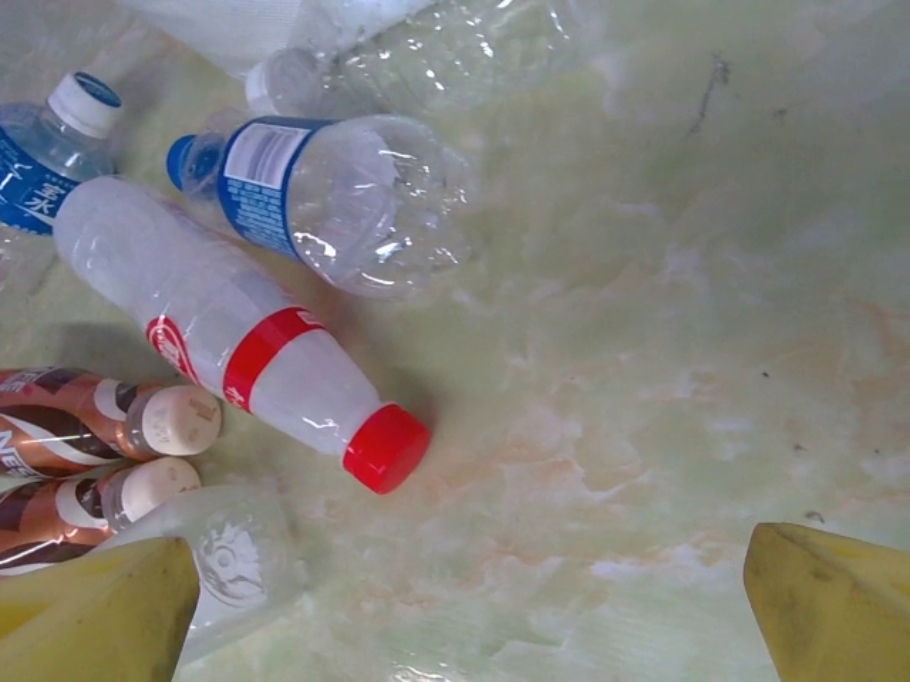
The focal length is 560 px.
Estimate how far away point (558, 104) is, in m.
0.207
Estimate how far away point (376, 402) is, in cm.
20.7
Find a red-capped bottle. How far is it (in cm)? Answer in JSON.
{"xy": [242, 334], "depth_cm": 21.0}
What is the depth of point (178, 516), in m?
0.212
